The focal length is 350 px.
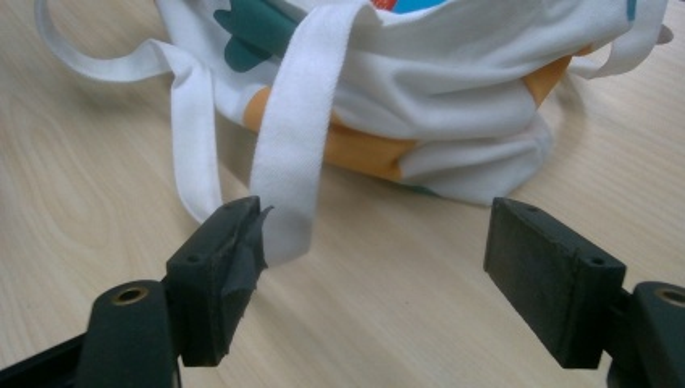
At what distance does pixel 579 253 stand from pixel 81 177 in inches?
10.55

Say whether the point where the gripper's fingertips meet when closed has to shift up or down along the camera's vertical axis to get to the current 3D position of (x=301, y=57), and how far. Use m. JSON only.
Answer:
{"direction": "up", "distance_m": 0.053}

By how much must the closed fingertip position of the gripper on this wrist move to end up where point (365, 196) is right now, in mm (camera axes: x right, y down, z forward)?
(6, -5, 104)

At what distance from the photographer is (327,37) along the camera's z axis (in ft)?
0.386

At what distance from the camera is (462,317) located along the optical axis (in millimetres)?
174

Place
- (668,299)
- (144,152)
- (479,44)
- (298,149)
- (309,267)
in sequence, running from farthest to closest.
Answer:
(144,152) → (309,267) → (479,44) → (298,149) → (668,299)

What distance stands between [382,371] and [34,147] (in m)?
0.269

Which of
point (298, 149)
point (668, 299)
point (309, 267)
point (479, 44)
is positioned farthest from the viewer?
point (309, 267)

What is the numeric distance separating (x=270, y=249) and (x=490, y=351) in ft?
0.396

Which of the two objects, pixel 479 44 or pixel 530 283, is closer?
pixel 530 283

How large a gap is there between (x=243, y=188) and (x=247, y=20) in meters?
0.096

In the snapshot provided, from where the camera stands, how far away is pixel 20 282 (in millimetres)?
186

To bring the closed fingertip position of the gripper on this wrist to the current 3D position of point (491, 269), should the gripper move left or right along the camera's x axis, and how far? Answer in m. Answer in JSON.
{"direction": "right", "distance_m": 0.033}

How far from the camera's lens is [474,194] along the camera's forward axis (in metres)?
0.202

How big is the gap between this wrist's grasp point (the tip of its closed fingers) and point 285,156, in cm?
3.4

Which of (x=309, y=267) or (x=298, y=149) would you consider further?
(x=309, y=267)

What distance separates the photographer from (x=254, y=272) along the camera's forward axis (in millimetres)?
78

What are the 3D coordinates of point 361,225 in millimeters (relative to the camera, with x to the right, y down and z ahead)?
(11, 19, 205)

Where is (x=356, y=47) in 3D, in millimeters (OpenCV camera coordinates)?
(6, -57, 138)

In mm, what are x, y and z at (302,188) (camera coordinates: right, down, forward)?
(-13, -2, 118)

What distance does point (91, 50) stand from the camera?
12.18 inches

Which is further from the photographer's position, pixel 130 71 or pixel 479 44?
pixel 130 71

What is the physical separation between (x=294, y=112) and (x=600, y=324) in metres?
0.098

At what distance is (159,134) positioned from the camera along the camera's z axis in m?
0.247

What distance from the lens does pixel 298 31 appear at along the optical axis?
12.5 centimetres

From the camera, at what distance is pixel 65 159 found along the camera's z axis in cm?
23.5

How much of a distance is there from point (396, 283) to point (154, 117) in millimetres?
210
